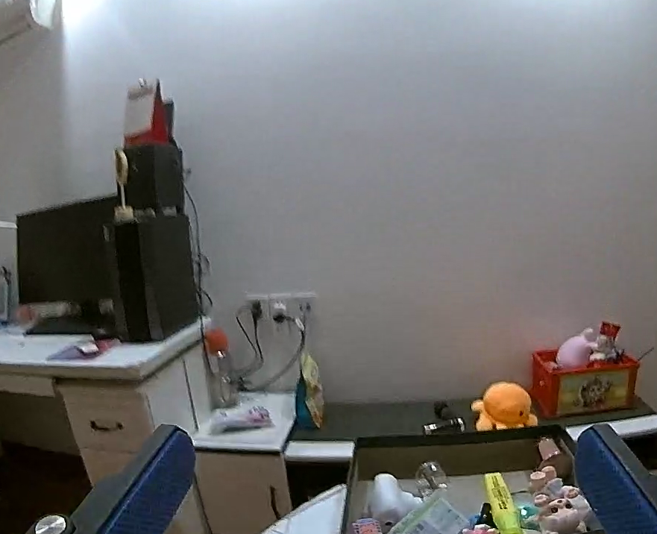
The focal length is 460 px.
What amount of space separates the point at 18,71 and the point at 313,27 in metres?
1.429

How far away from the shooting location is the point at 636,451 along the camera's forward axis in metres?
1.080

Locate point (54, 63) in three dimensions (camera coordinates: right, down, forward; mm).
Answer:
(-1223, -897, 1617)

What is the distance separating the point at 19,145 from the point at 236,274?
123.7 cm

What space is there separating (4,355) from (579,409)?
1.875 metres

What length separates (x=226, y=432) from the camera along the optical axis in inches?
51.69

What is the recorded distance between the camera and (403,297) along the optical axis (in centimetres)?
149.8

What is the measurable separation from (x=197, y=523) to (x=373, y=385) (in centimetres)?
76.0

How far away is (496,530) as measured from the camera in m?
0.361

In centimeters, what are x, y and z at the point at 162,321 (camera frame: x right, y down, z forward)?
(-50.0, 15.7, 131.3)

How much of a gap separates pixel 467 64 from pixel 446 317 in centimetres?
86.1

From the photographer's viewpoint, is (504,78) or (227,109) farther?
(227,109)

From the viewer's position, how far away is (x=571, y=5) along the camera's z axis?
4.270ft

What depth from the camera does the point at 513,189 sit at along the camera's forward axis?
141.0cm

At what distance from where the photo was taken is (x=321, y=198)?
150.1cm

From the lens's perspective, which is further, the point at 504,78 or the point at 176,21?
the point at 176,21

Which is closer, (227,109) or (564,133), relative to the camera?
(564,133)

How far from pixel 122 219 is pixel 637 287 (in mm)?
1723

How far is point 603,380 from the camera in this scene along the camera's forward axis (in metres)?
1.224

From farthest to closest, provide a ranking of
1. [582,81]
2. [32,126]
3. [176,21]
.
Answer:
[32,126]
[176,21]
[582,81]

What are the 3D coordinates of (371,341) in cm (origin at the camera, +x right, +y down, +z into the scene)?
(14.4, 25.2, 153.0)

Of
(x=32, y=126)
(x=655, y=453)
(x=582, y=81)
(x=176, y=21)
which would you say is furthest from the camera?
(x=32, y=126)

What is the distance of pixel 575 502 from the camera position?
0.356 m
